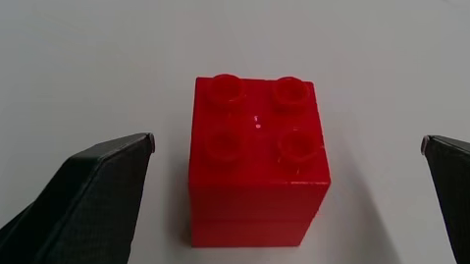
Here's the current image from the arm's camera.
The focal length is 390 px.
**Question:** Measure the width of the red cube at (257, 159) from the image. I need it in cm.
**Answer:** My estimate is 3.2 cm.

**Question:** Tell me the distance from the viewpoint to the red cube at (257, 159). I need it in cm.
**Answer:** The depth is 9.1 cm.

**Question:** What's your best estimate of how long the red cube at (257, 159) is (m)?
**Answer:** Around 0.048 m, longest side.

